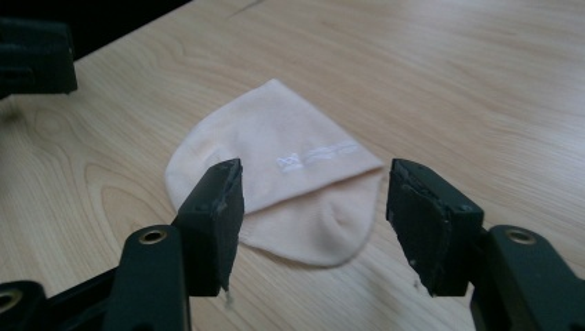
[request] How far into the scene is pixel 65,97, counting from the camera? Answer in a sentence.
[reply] Along the camera's viewing axis, pixel 65,97 is 25.5 cm out.
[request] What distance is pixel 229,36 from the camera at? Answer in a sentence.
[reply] In this image, the depth of pixel 229,36 is roughly 28.0 cm.
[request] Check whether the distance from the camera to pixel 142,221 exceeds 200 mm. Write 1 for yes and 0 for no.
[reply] 0
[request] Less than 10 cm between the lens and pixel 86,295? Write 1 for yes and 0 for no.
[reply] 1
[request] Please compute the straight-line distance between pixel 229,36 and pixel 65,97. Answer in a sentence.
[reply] Between pixel 229,36 and pixel 65,97, the distance is 15.1 cm.
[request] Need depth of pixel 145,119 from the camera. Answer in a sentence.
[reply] Pixel 145,119 has a depth from the camera of 22.1 cm.
